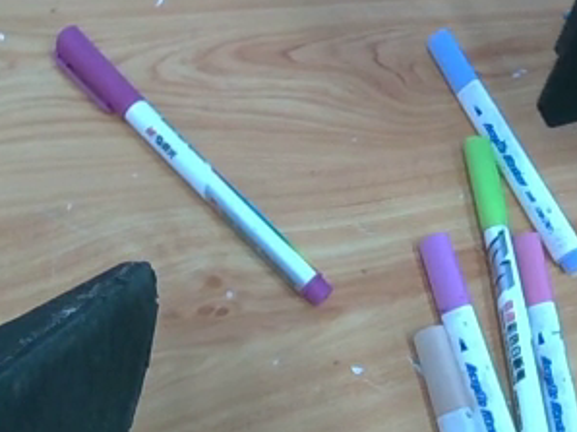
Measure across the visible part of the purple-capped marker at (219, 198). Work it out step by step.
True span ~ 14.1 cm
Edge pixels: (59, 36), (323, 303)
Apparent span = sqrt((323 - 59)**2 + (303 - 36)**2) = 375 px
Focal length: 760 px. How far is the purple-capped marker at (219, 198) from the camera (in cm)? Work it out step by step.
Depth = focal length * true span / apparent span = 760 * 14.1 / 375 = 28.6 cm
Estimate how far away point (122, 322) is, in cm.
13.2
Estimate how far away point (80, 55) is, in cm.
28.1
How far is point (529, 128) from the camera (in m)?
0.343
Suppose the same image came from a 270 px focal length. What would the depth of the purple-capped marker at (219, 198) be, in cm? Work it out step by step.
Depth = focal length * true span / apparent span = 270 * 14.1 / 375 = 10.2 cm
